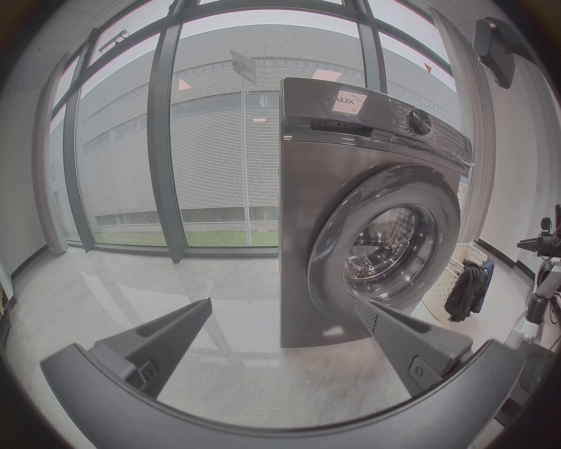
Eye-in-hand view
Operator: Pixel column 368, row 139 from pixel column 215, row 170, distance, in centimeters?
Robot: About 96.1 cm.
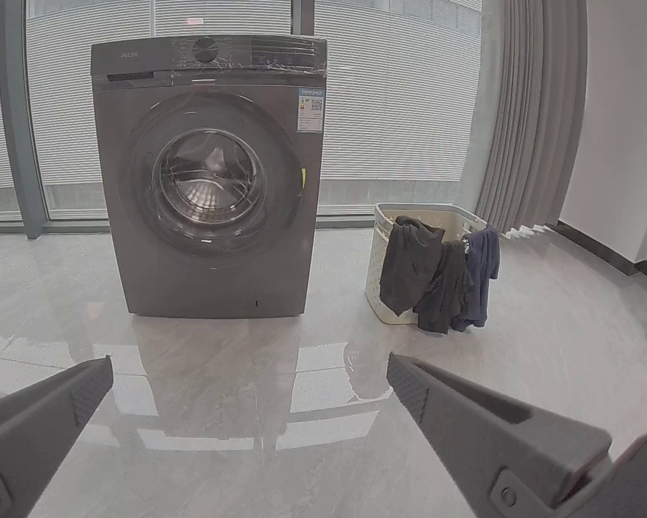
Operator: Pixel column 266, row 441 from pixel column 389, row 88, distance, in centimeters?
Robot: About 164.2 cm.
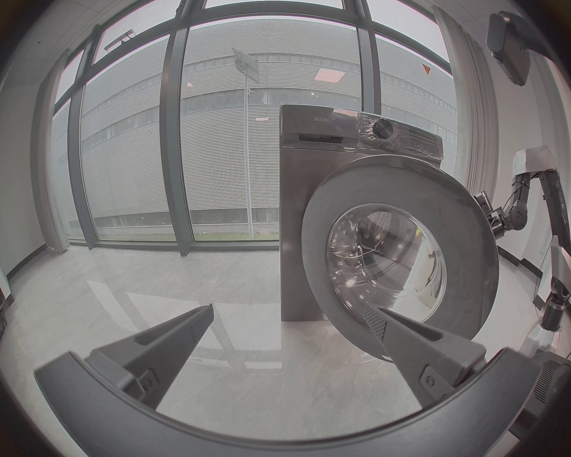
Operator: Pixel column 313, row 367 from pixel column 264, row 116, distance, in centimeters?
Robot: About 142.1 cm.
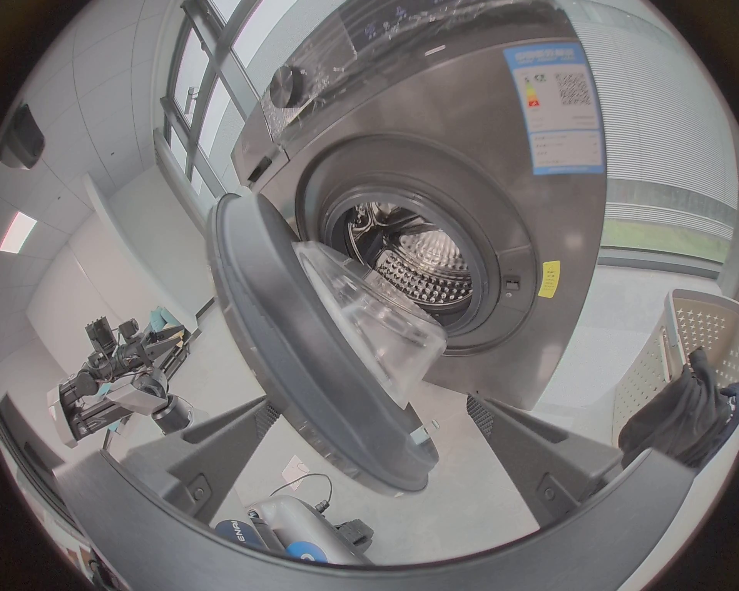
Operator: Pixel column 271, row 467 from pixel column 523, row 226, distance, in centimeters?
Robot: About 101.9 cm.
